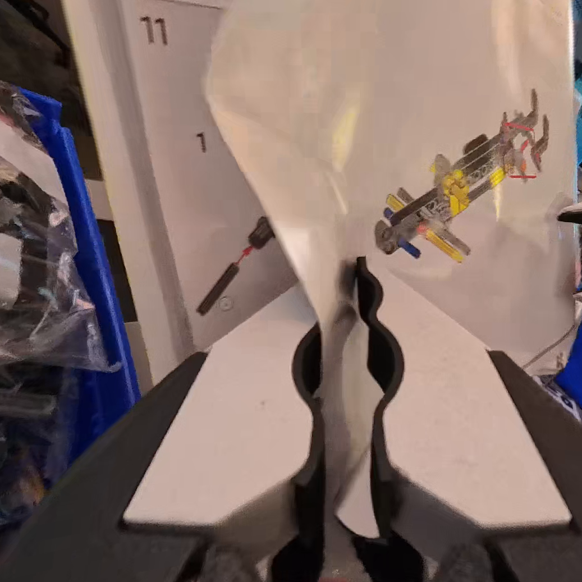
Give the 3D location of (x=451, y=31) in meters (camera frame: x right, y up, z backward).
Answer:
(0.059, 0.093, -0.161)

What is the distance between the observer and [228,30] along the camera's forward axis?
0.419ft

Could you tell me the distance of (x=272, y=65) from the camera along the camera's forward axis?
130 mm

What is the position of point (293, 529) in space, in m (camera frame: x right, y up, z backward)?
(0.001, -0.038, -0.071)

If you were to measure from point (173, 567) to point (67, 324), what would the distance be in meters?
0.114

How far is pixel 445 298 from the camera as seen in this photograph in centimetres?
16.8

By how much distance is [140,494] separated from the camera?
0.069 meters

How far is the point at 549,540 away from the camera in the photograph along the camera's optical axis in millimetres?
55

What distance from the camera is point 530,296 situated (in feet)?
0.632

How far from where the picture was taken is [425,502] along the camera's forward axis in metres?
0.063

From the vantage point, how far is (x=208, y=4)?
0.134 meters

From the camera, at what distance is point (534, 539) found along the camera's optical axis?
56 millimetres

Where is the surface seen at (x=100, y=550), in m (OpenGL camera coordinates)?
(-0.024, -0.035, -0.063)
